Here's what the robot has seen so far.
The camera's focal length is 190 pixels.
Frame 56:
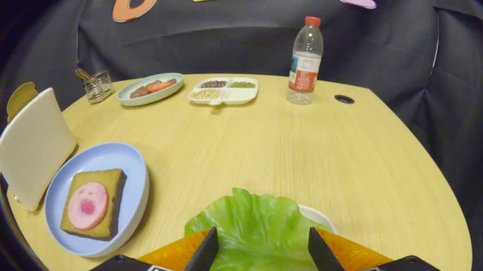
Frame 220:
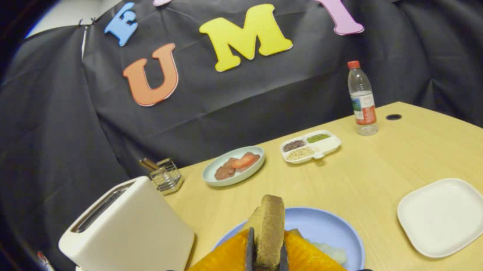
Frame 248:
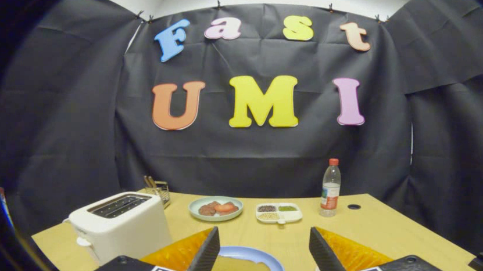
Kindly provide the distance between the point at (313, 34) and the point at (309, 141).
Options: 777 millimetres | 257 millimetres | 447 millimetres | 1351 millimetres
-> 777 millimetres
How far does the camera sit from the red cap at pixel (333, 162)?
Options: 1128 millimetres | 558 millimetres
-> 558 millimetres
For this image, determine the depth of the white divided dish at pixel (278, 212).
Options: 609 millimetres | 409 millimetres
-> 609 millimetres
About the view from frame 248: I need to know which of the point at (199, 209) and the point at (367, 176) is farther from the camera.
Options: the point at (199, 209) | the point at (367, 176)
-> the point at (367, 176)
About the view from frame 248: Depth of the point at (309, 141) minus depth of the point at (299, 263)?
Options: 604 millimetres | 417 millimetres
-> 604 millimetres
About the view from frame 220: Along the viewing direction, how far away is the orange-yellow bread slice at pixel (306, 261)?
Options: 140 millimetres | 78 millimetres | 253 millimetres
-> 78 millimetres
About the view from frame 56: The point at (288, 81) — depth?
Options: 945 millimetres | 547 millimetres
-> 547 millimetres
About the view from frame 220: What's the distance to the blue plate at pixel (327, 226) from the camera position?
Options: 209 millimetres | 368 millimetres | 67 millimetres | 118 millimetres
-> 209 millimetres
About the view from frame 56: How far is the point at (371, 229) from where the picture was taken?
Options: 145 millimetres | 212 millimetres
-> 145 millimetres
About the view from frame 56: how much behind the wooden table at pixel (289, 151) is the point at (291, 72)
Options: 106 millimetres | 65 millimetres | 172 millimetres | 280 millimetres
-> 106 millimetres
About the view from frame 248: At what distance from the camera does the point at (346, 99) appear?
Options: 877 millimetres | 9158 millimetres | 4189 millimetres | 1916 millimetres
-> 877 millimetres
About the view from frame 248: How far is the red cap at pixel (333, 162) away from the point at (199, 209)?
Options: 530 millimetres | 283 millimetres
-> 530 millimetres
